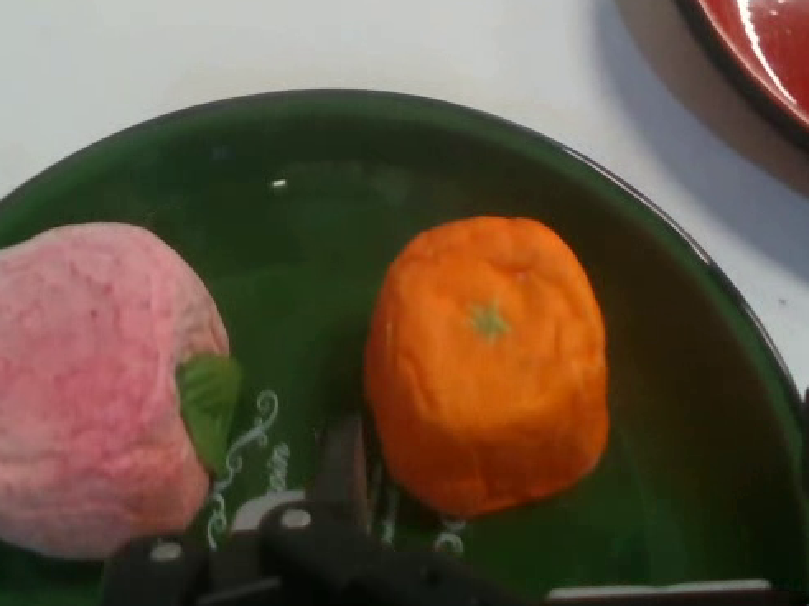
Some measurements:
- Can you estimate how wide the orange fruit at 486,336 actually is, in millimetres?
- Roughly 57 mm
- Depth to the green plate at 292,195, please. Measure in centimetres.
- Roughly 27.4 cm
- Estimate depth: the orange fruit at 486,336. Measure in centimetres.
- Roughly 21.4 cm
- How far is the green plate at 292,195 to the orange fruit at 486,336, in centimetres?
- Roughly 8.4 cm
